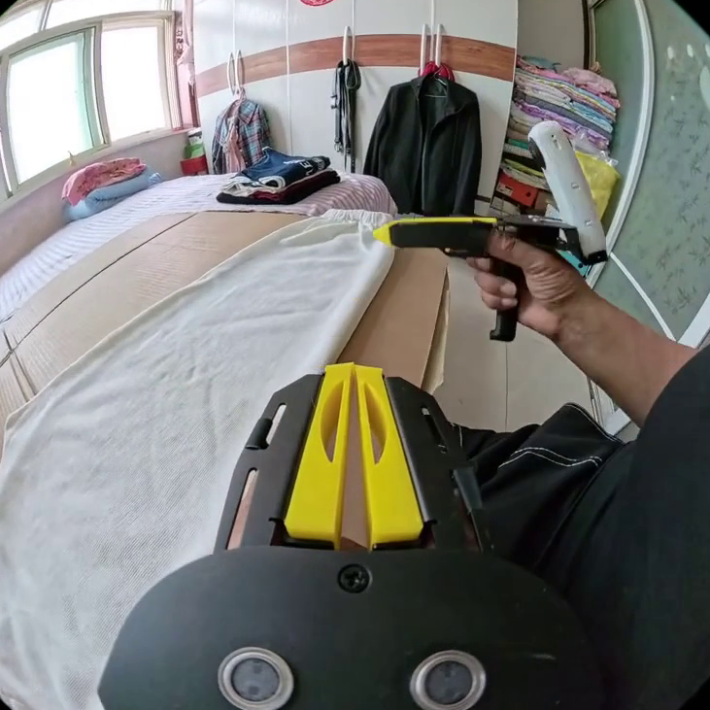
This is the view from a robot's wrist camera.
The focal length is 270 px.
What is the depth value of point 110,332 (m)? Answer: 0.399
distance camera point 150,410
Give it in m. Answer: 0.287
Give me the direct distance from point 171,313 to point 150,410. Give it in m. Answer: 0.204
